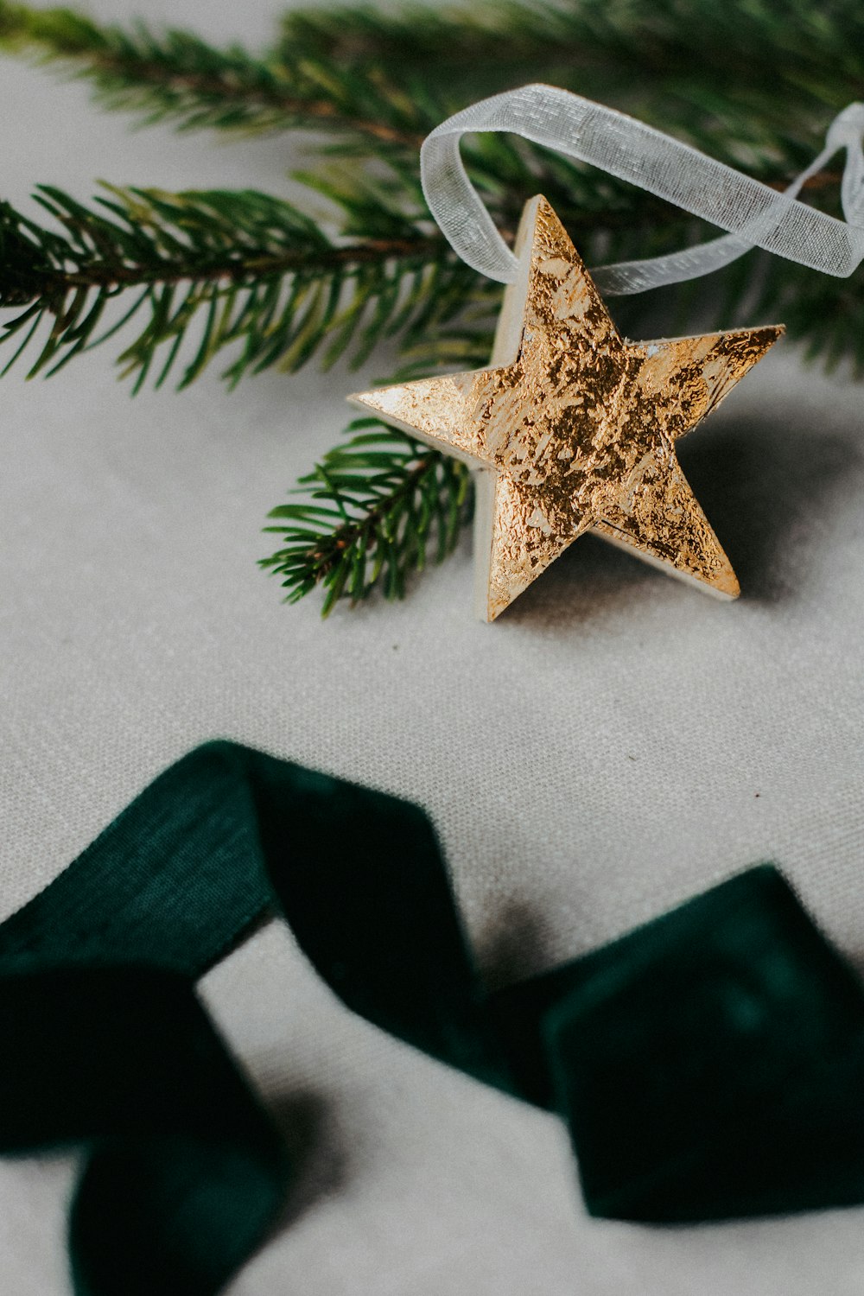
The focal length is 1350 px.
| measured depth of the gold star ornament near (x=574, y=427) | 8.2 in. |
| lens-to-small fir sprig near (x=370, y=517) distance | 8.5 in. |
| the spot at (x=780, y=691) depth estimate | 8.6 in. |
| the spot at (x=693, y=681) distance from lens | 8.7 in. |
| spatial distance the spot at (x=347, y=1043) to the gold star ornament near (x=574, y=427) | 3.9 in. |
